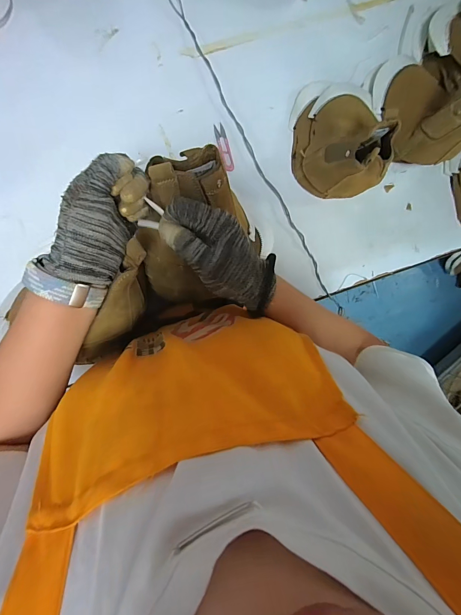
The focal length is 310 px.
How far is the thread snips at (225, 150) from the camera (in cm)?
66.5
